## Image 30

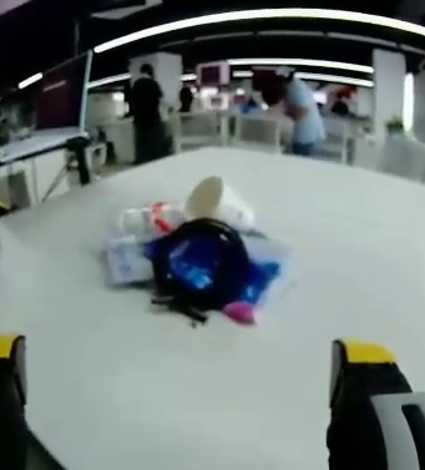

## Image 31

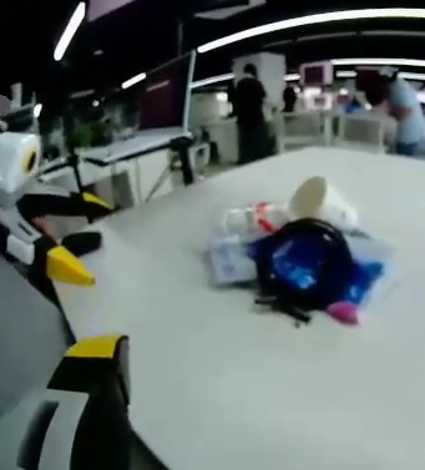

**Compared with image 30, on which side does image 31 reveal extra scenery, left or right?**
left

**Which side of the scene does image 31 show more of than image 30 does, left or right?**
left

